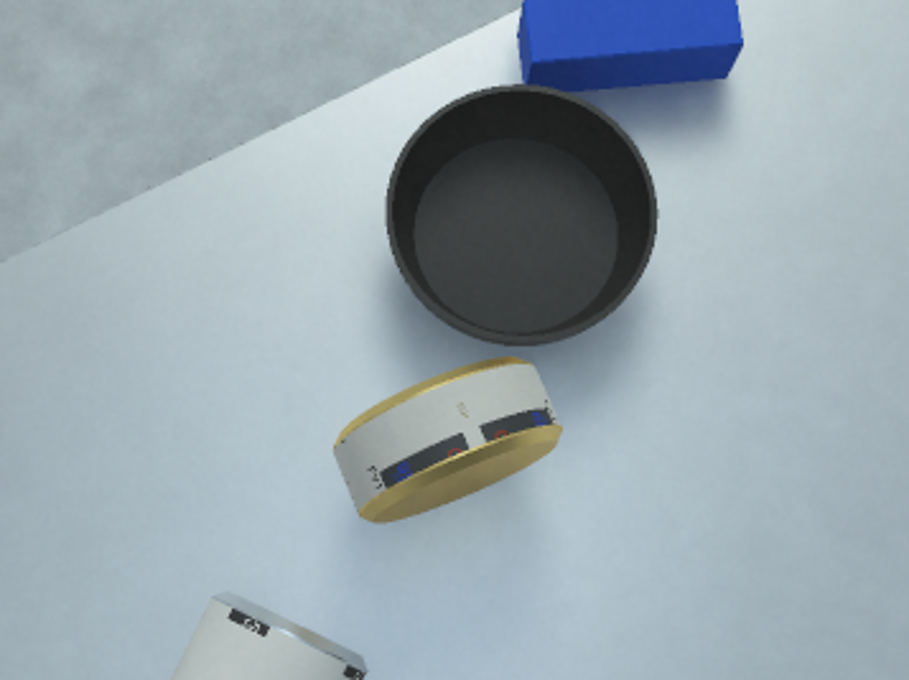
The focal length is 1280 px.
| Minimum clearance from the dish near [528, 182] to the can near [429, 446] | 11 mm |
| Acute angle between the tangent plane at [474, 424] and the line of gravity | 80 deg |
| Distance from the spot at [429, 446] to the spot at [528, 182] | 157 mm |
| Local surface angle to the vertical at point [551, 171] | 90 deg |
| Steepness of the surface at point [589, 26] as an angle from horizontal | 0 deg |
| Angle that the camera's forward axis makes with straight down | 16 deg |
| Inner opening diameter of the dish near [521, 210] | 105 mm |
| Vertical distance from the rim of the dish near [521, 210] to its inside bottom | 27 mm |
